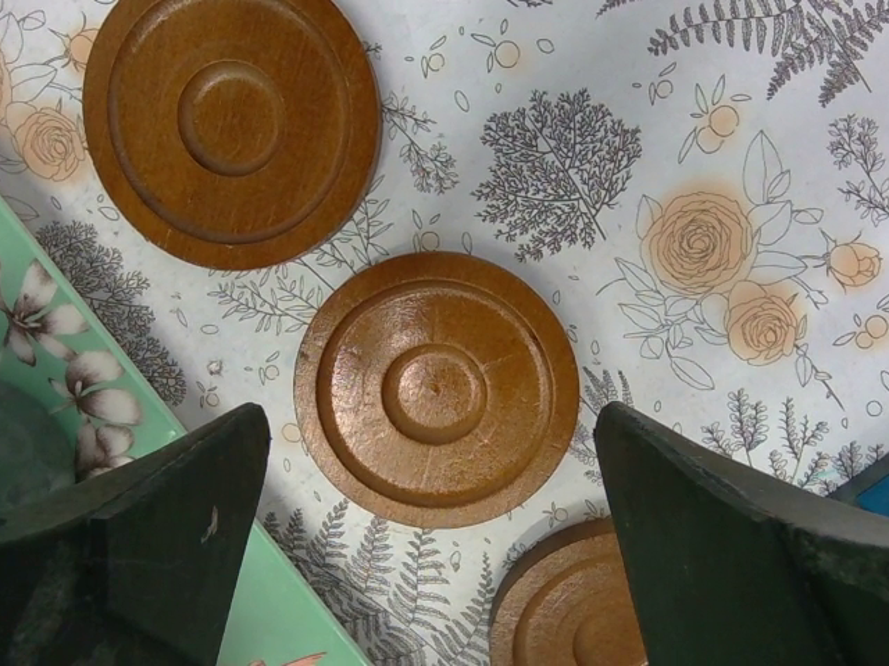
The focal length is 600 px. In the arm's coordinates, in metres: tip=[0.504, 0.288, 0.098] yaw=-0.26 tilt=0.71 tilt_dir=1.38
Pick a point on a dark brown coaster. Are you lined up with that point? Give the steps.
Dark brown coaster: at (439, 391)
Spot straight below the gripper: (447, 351)
Offset right in the picture: about -0.003 m
Offset up in the picture: about -0.016 m
Picture right, in the arm's axes = (cos(yaw), sin(yaw)) = (cos(-0.26), sin(-0.26)) = (0.966, -0.257)
Picture up, in the arm's axes = (-sin(yaw), cos(yaw)) = (0.257, 0.966)
Move = offset right * picture right + offset up * picture up = -0.003 * (0.966, -0.257) + (-0.016) * (0.257, 0.966) = (-0.007, -0.015) m
New position = tip + move = (0.504, 0.288) + (-0.007, -0.015) = (0.497, 0.273) m
Distance to move = sqrt((-0.007)^2 + (-0.015)^2) = 0.017 m
Lined up (within 0.02 m)? 0.017 < 0.02, so yes
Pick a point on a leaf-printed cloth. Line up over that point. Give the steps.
Leaf-printed cloth: at (725, 165)
Spot straight below the gripper: (447, 351)
Offset right in the picture: about 0.102 m
Offset up in the picture: about 0.068 m
Picture right, in the arm's axes = (cos(yaw), sin(yaw)) = (cos(-0.26), sin(-0.26)) = (0.966, -0.257)
Picture up, in the arm's axes = (-sin(yaw), cos(yaw)) = (0.257, 0.966)
Move = offset right * picture right + offset up * picture up = 0.102 * (0.966, -0.257) + 0.068 * (0.257, 0.966) = (0.116, 0.039) m
New position = tip + move = (0.504, 0.288) + (0.116, 0.039) = (0.620, 0.327) m
Distance to move = sqrt(0.116^2 + 0.039^2) = 0.122 m
Lined up before moving (within 0.02 m)? 0.122 >= 0.02, so no
